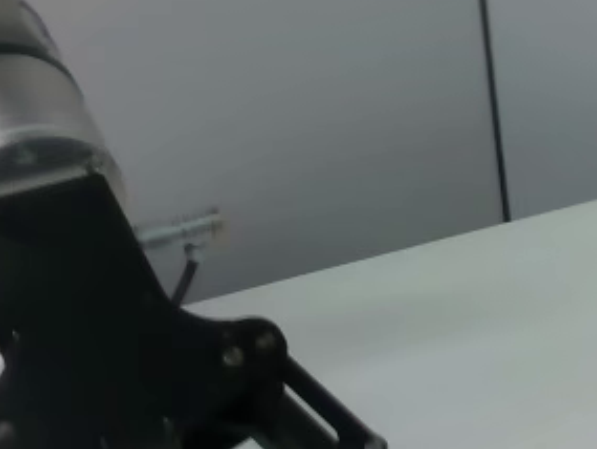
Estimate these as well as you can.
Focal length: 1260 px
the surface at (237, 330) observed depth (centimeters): 37.6
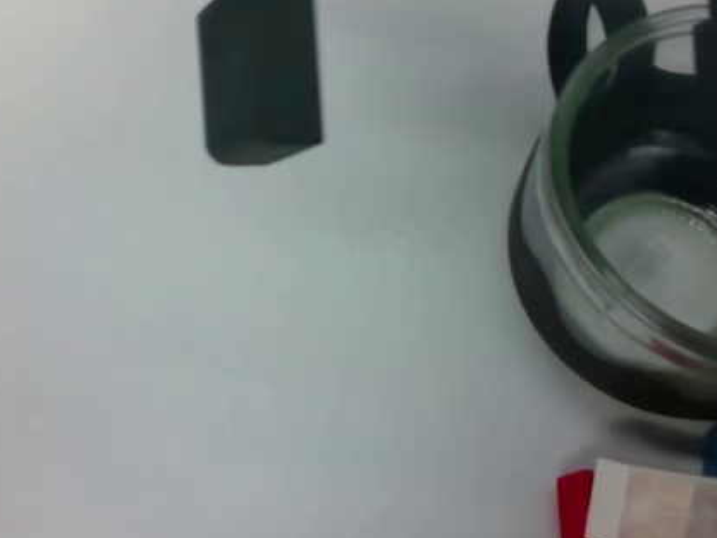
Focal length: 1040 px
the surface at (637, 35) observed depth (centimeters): 20.4
